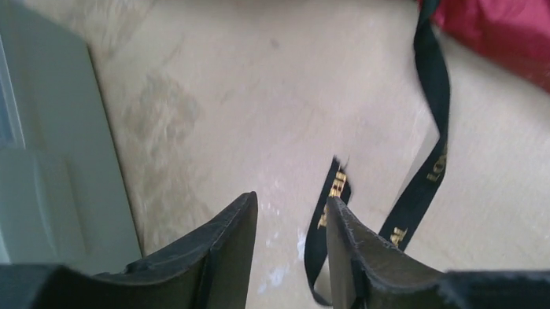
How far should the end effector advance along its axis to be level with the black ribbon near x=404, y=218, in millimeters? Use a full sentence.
Counting only the direction the gripper points, the black ribbon near x=404, y=218 is ahead of the jaw tips by 64 mm.
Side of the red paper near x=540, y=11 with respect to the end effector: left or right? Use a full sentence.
To line up with the red paper near x=540, y=11, the gripper must shift right.
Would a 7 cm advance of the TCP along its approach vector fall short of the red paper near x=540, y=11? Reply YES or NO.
YES.
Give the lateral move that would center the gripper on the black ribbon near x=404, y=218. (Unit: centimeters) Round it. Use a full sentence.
The side offset from the fingertips to the black ribbon near x=404, y=218 works out to 9 cm right.
